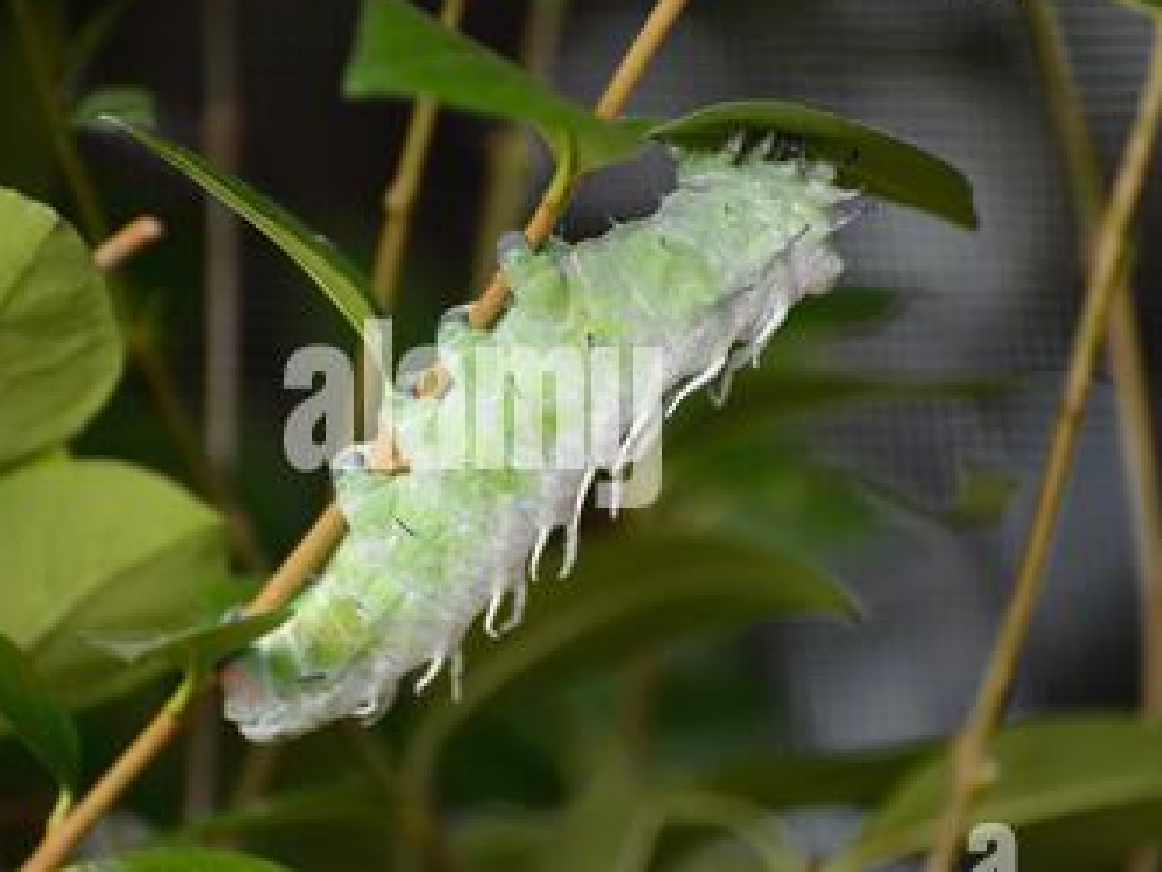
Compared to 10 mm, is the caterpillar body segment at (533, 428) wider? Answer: yes
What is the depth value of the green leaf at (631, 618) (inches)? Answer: Estimated at 22.7 in.
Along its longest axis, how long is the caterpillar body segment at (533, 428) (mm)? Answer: It measures roughly 93 mm.
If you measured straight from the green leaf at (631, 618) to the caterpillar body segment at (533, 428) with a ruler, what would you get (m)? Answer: It's about 0.144 m.
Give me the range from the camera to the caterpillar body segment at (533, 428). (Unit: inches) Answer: Roughly 17.1 in.
